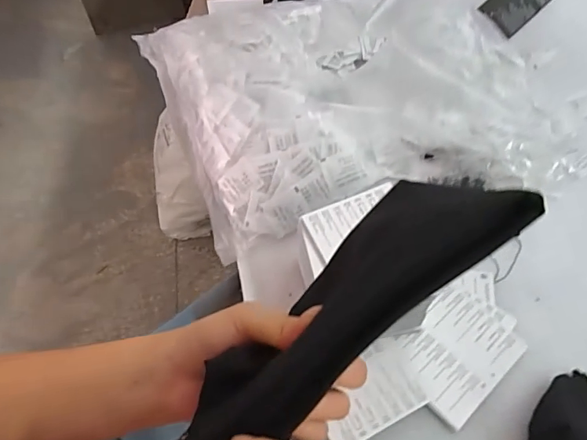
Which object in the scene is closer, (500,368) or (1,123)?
(500,368)

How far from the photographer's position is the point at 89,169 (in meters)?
1.547

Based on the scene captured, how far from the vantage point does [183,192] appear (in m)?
1.219

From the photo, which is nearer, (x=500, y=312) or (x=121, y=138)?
(x=500, y=312)

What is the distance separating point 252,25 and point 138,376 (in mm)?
481

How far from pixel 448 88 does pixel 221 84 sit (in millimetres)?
256

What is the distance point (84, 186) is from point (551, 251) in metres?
1.423

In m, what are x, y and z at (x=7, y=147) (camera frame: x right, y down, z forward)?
(-1.011, -0.258, 1.636)

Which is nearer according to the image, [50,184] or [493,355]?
[493,355]

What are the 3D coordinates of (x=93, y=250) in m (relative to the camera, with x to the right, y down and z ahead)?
(-0.578, 0.088, 1.347)

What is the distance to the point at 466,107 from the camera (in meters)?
0.522

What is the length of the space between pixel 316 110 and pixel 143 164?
1.177m

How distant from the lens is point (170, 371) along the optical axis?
267mm

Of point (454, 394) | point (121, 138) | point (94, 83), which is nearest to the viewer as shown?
point (454, 394)

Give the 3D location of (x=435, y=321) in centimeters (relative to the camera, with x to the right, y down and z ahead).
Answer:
(12.8, 9.1, 41.7)

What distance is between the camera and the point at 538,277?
448 millimetres

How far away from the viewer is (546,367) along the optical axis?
39.0 centimetres

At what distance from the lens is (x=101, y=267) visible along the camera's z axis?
52.76 inches

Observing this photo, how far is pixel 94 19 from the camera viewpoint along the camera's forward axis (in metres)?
1.947

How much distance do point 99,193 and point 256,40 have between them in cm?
109.8

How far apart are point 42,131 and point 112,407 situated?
1.622 m

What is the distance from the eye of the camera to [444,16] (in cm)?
62.8

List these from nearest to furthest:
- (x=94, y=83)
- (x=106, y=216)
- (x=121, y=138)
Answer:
(x=106, y=216) < (x=121, y=138) < (x=94, y=83)
